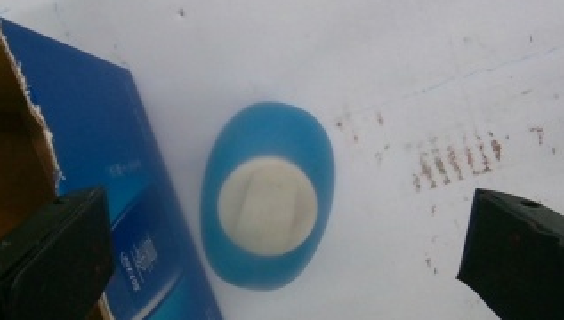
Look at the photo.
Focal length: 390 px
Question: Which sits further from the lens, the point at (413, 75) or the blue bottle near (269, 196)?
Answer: The point at (413, 75)

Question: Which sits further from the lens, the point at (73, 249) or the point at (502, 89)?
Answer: The point at (502, 89)

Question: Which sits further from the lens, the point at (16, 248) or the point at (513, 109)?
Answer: The point at (513, 109)

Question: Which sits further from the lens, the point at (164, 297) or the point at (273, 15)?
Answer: The point at (273, 15)

